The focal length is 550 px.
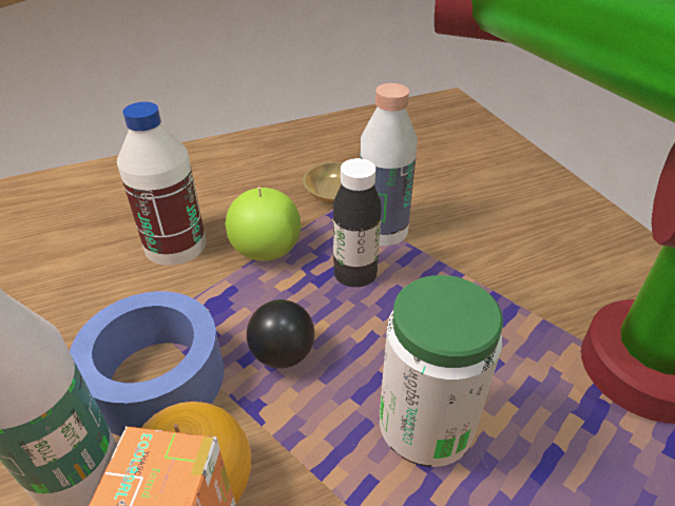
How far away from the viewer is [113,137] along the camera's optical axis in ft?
6.608

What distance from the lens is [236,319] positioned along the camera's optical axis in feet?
1.667

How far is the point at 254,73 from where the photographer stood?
2.433 metres

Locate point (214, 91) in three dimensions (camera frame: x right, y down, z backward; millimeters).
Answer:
(-511, -674, -2299)

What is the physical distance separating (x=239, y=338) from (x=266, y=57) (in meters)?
2.309

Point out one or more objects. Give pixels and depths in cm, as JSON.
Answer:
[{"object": "ball", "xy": [280, 333], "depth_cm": 43.1}, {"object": "bottle", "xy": [391, 159], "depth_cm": 51.5}]

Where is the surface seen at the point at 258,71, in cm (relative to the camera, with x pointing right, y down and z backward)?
(-34.9, -80.8, -245.0)

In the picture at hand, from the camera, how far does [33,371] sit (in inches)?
11.46

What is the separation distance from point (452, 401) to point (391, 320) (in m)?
0.062

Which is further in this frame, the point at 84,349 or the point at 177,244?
the point at 177,244

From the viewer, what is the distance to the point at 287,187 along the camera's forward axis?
668 millimetres

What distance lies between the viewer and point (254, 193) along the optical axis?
1.770 ft

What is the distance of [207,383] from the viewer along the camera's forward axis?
425 mm

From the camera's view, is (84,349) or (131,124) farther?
(131,124)

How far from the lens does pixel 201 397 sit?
0.425 metres

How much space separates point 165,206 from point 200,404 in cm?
21.9

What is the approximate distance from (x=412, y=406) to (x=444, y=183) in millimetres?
377

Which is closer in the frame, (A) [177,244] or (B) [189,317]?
(B) [189,317]
